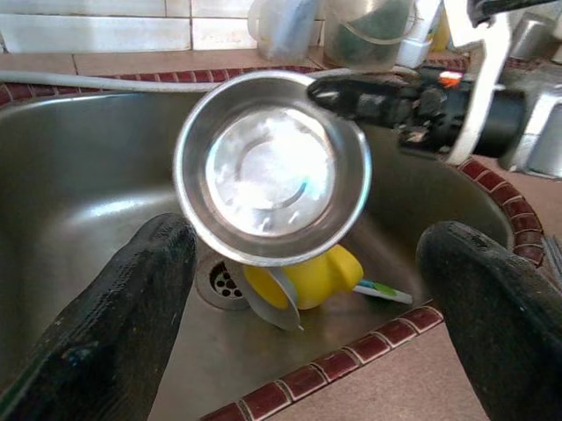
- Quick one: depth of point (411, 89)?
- 22.7 centimeters
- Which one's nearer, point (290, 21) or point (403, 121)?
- point (403, 121)
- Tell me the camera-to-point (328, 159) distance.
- 28.5 centimeters
